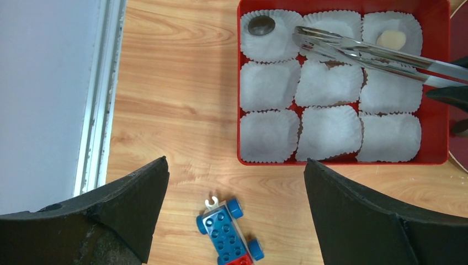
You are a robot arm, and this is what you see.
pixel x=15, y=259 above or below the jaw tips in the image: below
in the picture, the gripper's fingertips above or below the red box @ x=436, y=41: below
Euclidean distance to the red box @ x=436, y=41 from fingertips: 31.7 centimetres
